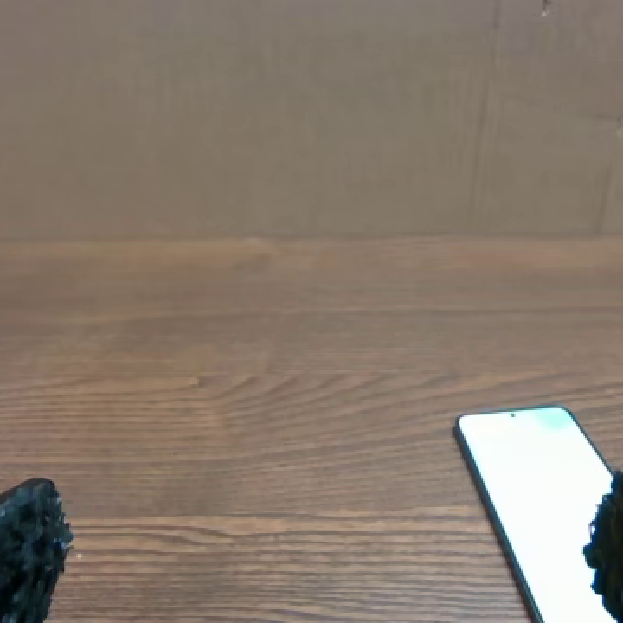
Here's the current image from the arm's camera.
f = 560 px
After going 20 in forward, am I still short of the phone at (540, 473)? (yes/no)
No
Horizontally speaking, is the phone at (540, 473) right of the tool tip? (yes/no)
Yes
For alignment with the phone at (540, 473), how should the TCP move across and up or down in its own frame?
Right 4.5 in; down 5.9 in
